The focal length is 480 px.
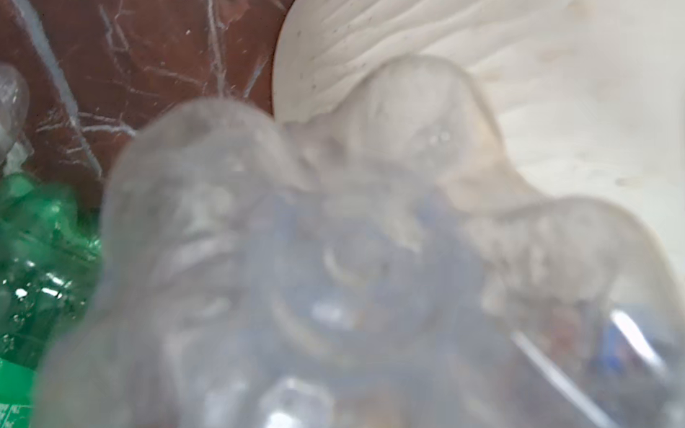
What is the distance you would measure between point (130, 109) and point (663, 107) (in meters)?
0.239

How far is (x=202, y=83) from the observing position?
0.281 metres

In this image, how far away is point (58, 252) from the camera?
0.187 m

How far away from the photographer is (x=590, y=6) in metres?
0.147

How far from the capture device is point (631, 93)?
0.146m

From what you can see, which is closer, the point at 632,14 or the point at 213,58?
the point at 632,14

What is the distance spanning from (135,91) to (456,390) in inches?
9.16

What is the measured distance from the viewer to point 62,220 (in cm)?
18.7

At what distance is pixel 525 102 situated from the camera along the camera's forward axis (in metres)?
0.173

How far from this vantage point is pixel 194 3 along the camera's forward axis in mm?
277

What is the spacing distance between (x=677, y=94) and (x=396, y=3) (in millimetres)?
123

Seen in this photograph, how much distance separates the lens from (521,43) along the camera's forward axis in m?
0.168

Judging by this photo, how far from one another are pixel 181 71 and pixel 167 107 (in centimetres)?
2.2

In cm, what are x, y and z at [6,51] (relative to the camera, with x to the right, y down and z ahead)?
(-15.7, -7.2, 21.8)

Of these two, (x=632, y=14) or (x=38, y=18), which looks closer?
(x=632, y=14)

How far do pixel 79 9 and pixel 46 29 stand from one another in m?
0.019

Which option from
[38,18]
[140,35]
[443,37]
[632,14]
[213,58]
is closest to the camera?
[632,14]

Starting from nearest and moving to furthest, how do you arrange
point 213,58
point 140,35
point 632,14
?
point 632,14, point 140,35, point 213,58

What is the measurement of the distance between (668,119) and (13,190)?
230 mm

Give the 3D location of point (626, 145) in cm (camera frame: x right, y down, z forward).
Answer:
(9.1, -2.1, 15.4)

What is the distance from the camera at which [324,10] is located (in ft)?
0.884

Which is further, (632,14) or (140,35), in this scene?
(140,35)

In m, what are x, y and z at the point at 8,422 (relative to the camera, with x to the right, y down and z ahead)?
(-0.112, 0.064, 0.173)
